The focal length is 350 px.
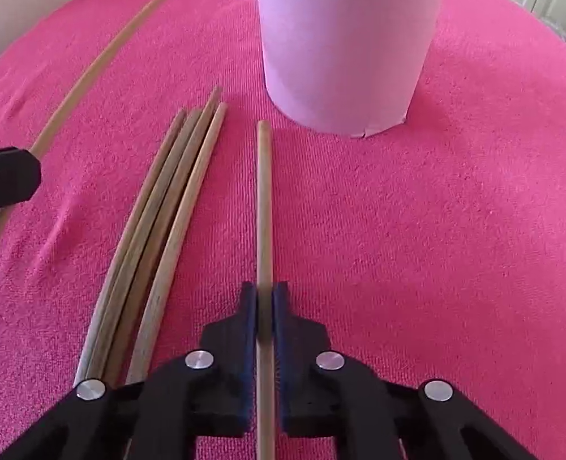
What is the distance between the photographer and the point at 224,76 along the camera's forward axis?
0.583 ft

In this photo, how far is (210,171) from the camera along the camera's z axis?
0.500ft

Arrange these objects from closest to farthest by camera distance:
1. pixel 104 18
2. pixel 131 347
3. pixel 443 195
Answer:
1. pixel 131 347
2. pixel 443 195
3. pixel 104 18

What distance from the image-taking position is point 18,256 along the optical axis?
0.14 metres

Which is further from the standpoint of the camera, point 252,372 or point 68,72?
point 68,72

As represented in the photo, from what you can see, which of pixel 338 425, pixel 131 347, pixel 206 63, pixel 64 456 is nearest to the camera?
pixel 64 456

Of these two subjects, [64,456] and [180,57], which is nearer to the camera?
[64,456]

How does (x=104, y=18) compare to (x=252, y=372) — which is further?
(x=104, y=18)

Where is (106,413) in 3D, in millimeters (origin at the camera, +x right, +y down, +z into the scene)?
(-37, 41, 61)

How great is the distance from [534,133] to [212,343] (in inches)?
7.91

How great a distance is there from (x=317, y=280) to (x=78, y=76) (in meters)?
0.20

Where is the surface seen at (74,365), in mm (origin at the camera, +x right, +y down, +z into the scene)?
(-83, 57, 116)

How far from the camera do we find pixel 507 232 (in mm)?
137

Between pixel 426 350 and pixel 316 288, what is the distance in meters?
0.05

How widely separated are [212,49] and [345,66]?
10.5 centimetres

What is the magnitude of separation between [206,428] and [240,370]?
0.66 inches

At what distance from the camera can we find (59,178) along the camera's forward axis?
0.500 feet

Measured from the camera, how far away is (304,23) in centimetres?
11.0

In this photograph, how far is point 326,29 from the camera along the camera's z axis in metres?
0.11

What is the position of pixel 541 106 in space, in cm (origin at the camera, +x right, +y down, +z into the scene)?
(17.0, -7.5, 17.1)

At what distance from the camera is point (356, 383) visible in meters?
0.07

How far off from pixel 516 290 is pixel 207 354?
0.419 feet

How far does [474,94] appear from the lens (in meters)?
0.17
